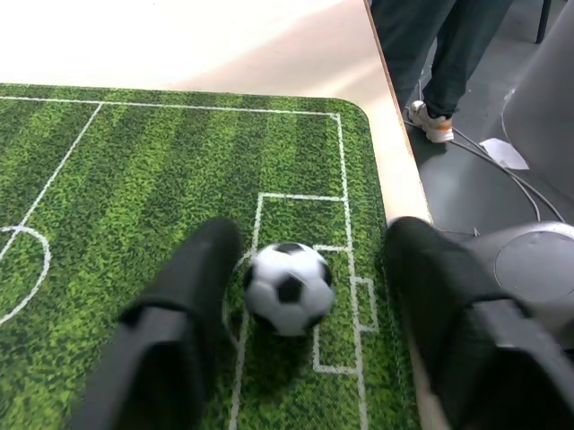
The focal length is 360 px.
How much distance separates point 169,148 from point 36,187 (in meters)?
0.05

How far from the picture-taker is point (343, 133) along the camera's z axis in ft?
0.49

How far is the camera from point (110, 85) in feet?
0.58

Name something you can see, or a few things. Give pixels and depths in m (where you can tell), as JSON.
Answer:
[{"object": "field mat", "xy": [160, 170], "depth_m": 0.135}, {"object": "shoe", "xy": [431, 125]}, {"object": "ball", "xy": [288, 288], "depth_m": 0.089}]

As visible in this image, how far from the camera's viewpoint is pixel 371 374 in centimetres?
8.7

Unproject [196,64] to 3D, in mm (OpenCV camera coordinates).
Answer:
(-49, -83, 192)

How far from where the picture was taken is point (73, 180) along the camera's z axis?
0.13 metres

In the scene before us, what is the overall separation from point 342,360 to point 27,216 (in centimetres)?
11.4

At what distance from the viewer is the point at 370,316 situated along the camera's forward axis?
97mm

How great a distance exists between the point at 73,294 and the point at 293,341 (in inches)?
2.56

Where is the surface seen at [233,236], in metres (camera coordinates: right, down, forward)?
(-0.016, 0.006, 0.110)

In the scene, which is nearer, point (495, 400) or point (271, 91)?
point (495, 400)

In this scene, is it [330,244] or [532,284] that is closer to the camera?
[330,244]

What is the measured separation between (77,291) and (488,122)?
5.282ft

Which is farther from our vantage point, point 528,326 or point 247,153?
point 247,153

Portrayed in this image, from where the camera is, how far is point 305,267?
9.2 centimetres

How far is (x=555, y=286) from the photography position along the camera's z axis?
258mm

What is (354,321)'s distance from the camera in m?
0.10
